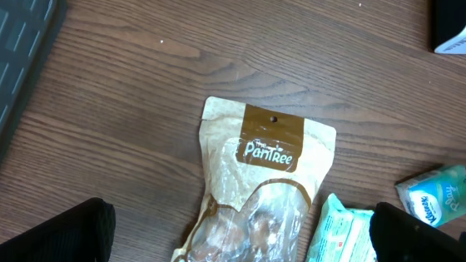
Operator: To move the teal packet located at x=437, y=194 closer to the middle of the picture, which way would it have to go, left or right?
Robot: left
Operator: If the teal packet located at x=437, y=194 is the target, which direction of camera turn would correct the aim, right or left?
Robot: right
